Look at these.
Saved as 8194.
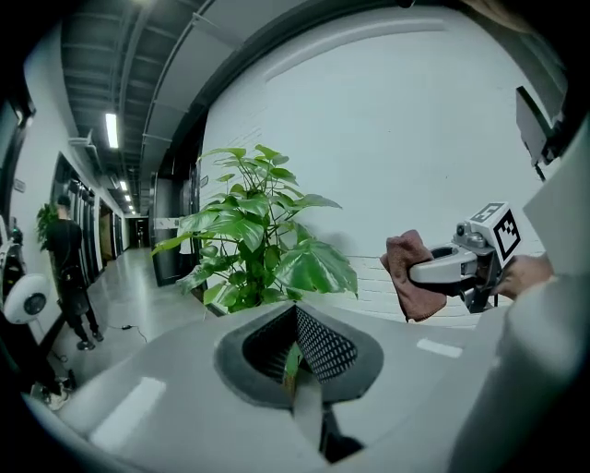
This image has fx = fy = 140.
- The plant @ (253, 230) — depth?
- 0.379 metres
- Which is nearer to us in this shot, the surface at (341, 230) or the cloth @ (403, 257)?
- the cloth @ (403, 257)
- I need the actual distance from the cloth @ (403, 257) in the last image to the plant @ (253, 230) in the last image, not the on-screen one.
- 0.344 metres
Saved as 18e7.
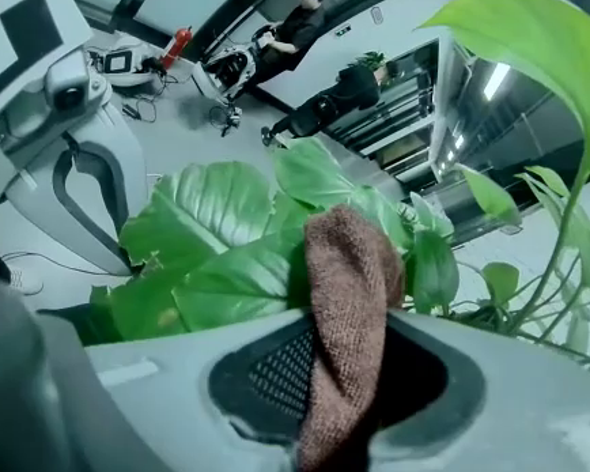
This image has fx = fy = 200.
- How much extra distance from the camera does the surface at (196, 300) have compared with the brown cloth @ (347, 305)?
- 0.046 metres
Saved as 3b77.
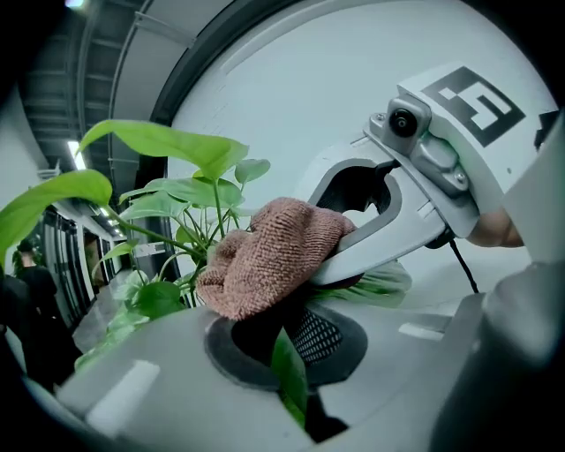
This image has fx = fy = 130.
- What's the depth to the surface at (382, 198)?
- 0.103 metres
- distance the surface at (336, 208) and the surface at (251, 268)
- 0.093 metres
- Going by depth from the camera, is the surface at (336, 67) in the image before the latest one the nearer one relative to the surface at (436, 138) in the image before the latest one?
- yes
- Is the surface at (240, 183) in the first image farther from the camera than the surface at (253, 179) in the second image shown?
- yes
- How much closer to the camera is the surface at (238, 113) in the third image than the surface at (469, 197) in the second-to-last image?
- 1.746 metres
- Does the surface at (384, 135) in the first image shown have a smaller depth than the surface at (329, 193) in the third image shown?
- no
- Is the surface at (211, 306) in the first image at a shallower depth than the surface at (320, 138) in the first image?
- no
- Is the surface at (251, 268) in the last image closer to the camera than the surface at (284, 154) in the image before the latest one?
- yes
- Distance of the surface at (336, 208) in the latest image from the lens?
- 0.117 metres
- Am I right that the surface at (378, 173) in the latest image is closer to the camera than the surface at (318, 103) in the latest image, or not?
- yes
